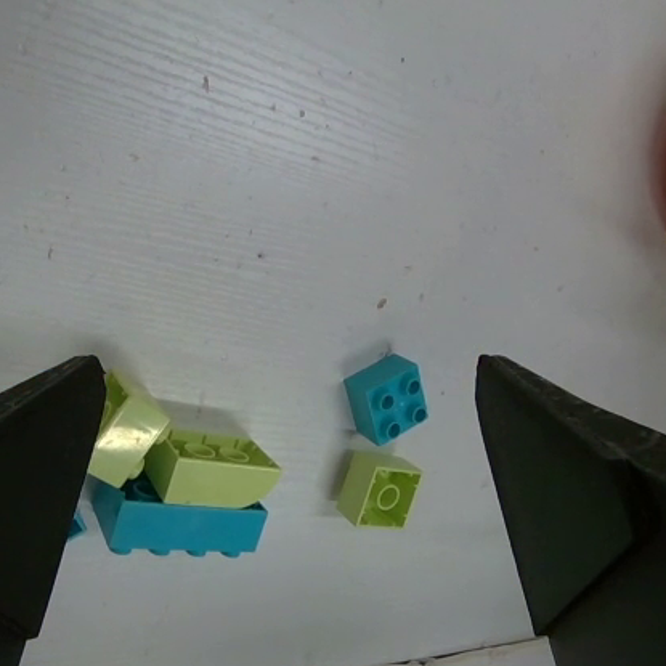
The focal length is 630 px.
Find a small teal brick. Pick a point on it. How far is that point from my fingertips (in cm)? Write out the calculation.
Where the fingertips would meet: at (284, 369), depth ~ 14.9 cm
Small teal brick: at (385, 392), depth ~ 29.2 cm
Forward = object depth - fingertip depth = 29.2 - 14.9 = 14.3 cm
Right of the fingertips ~ 4.1 cm
Down from the fingertips ~ 2.6 cm
Straight-line distance = sqrt(forward**2 + right**2 + down**2) = sqrt(14.3**2 + 4.1**2 + 2.6**2) = 15.1 cm
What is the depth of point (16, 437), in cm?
10.9
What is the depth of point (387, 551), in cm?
34.5
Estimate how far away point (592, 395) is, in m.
0.407
